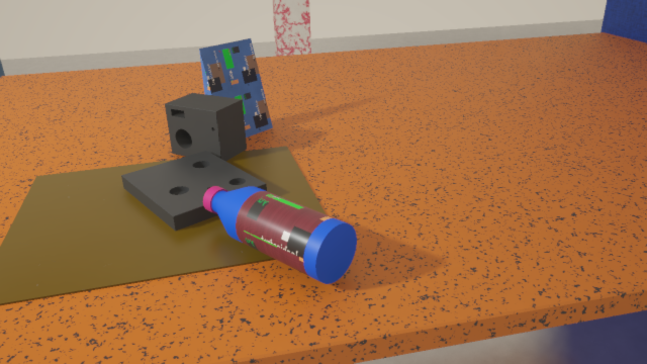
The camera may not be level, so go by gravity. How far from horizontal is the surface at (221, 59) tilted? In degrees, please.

75°

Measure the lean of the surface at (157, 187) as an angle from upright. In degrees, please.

90°

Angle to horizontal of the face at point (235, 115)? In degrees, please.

90°

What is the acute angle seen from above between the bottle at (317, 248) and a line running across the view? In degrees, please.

41°

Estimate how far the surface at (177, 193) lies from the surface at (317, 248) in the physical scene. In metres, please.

0.265 metres

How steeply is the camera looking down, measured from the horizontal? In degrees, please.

25°

